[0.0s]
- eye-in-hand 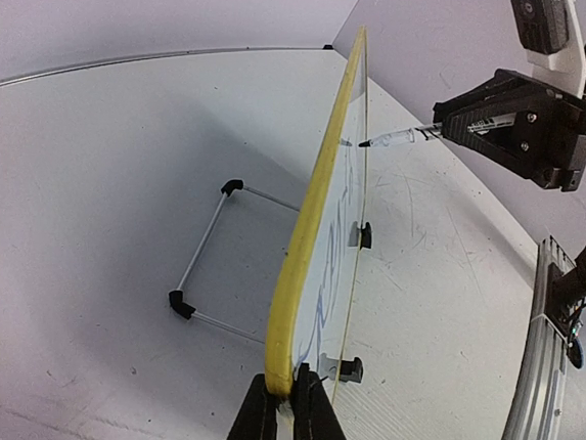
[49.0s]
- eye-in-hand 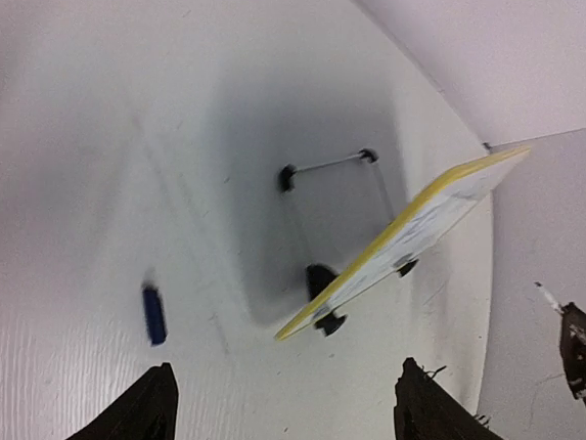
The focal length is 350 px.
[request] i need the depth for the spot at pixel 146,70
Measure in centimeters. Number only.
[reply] 29.7
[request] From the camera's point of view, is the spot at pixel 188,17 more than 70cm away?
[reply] No
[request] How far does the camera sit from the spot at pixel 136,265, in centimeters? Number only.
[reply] 26.5
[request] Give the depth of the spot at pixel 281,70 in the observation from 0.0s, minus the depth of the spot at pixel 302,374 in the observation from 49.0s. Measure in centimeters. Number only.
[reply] 26.4
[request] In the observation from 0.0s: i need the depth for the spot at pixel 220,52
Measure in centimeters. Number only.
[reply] 58.0
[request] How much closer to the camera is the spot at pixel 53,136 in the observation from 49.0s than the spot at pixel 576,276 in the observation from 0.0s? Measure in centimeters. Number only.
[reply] 28.5
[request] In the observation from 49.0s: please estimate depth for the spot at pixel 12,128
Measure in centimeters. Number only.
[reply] 20.4
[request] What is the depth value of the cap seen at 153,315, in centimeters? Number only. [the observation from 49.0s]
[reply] 26.2
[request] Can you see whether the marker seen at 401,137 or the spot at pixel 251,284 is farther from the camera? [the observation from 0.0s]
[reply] spot at pixel 251,284
